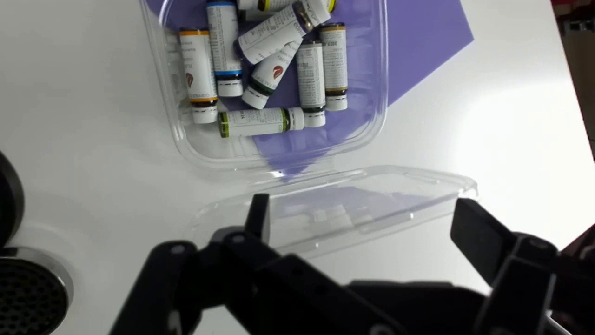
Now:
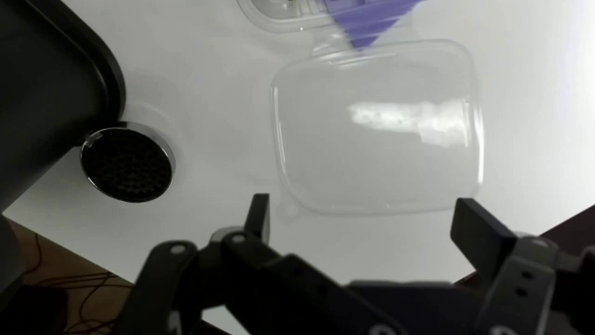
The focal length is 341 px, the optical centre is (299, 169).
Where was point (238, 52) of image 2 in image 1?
[168, 182]
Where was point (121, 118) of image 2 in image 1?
[10, 243]
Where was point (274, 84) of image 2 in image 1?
[202, 214]
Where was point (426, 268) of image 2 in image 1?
out of view
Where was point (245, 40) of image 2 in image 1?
[176, 172]
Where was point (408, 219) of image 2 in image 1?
out of view
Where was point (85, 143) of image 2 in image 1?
out of view
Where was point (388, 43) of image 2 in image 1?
[312, 184]
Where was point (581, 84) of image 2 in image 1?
hidden
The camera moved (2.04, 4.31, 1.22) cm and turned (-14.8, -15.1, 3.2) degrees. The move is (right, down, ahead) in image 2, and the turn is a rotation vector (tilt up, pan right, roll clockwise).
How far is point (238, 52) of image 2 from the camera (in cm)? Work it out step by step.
Same point in image 1: (168, 182)
Lens distortion: small
Corrected for the turn = (168, 182) rotated by (14.8, 15.1, -3.2) degrees = (261, 99)
Disparity in y = 99 − 52 = 47 px
Pixels from centre = 99 − 169 = -70 px
Depth = (focal length × move down − pixels from centre × move ahead) / disparity = (341 × 4.31 − (-70) × 1.22) / 47 = (1469.71 − (-85.4)) / 47 = 1555.11 / 47 = 33.1 cm
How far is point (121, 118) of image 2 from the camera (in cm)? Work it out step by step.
Same point in image 1: (10, 243)
Lens distortion: small
Corrected for the turn = (10, 243) rotated by (14.8, 15.1, -3.2) degrees = (145, 160)
Disparity in y = 160 − 118 = 42 px
Pixels from centre = 160 − 169 = -9 px
Depth = (focal length × move down − pixels from centre × move ahead) / disparity = (341 × 4.31 − (-9) × 1.22) / 42 = (1469.71 − (-10.98)) / 42 = 1480.69 / 42 = 35.3 cm
